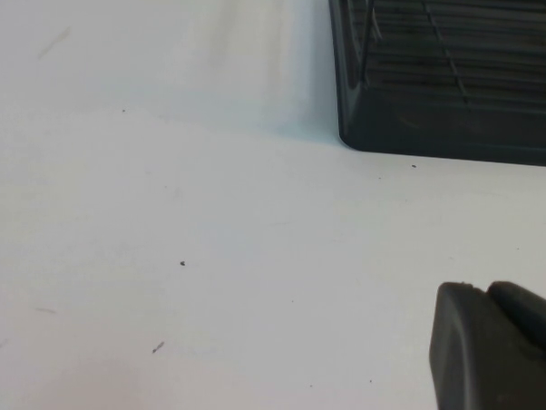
The range from the camera to the rack at 438,119 is 36 cm.
The point at 508,59 and the point at 305,265 differ in depth, and the closer of them is the point at 305,265.
The camera's distance to the point at 79,66 is greater than its distance to the point at 108,163 by 8 cm.
The point at 112,126 lies at roughly 40 cm from the camera.
The 3D distance between the point at 508,59 and the rack at 438,119 comes to 13 cm.
The depth of the point at 88,343 is 27 cm.
